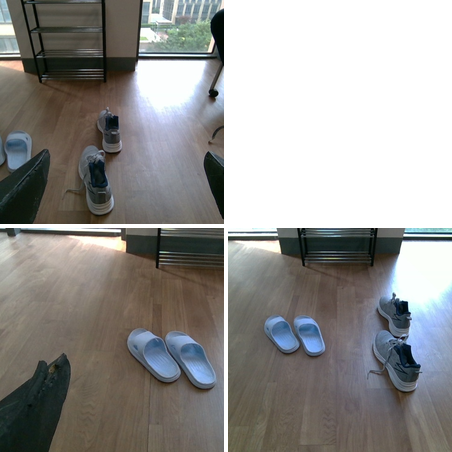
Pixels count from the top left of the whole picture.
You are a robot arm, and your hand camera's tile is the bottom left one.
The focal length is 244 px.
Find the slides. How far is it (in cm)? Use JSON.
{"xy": [161, 362], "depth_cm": 76.1}
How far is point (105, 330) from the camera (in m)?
0.920
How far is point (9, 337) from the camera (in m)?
0.874
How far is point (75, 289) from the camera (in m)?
1.187
